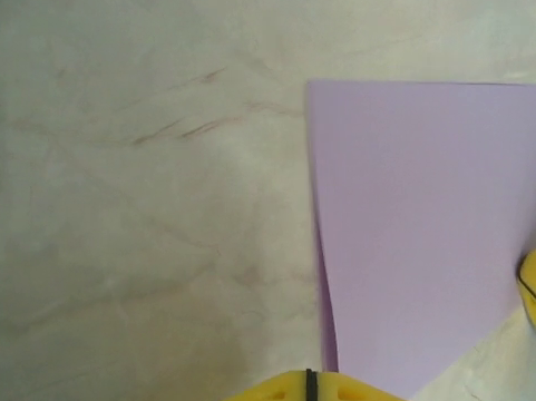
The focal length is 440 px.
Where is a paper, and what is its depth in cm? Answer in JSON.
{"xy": [442, 179], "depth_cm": 14.2}
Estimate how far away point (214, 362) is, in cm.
9.2
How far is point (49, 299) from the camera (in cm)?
6.9
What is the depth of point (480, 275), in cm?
17.1
